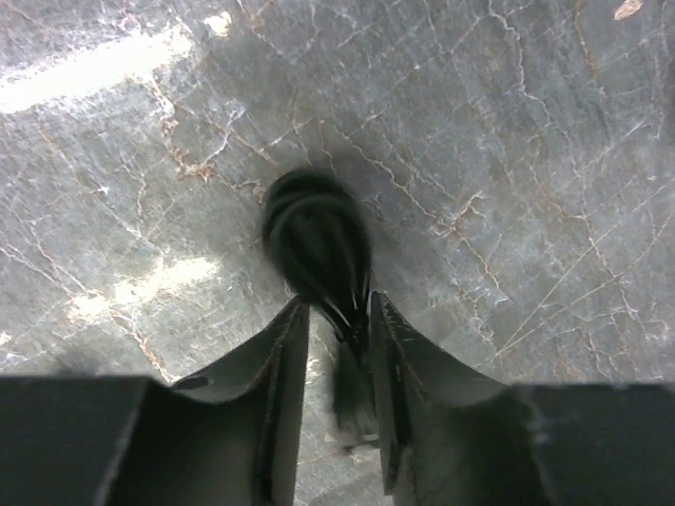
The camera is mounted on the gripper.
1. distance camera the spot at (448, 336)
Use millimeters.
That's 173 mm.
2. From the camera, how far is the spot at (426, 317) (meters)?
I'd estimate 0.167 m.
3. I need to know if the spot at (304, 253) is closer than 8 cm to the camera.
no
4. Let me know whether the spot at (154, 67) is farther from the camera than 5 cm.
yes
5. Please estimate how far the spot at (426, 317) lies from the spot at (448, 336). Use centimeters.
My estimate is 1.5 cm.
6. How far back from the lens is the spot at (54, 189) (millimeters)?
Roughly 120 mm from the viewpoint.
